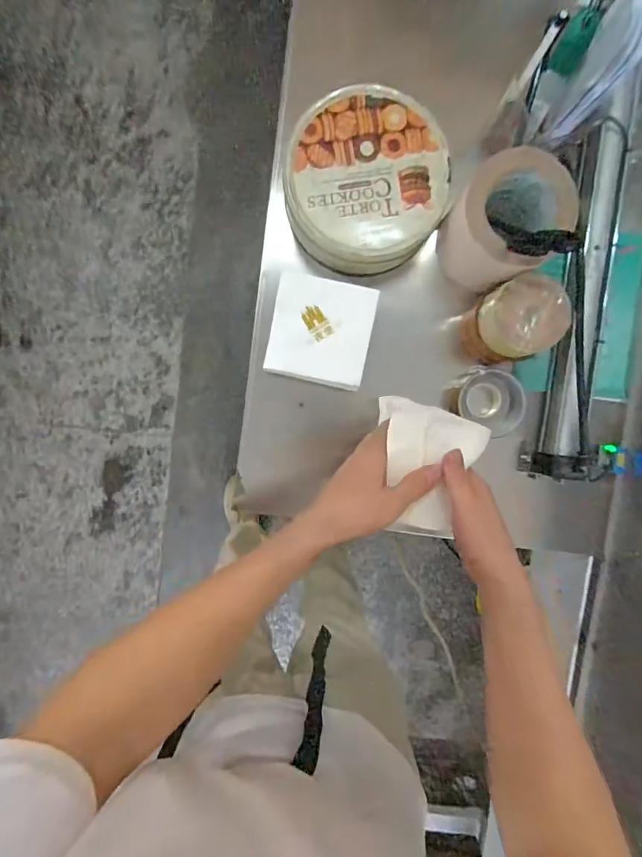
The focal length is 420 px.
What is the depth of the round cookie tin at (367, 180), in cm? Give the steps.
Edges: (367, 84), (367, 276)
Real size ≈ 22.3 cm
Size in the image = 276 - 84 = 192 px
Depth = focal length * real size / size in the image = 420 * 22.3 / 192 = 48.8 cm
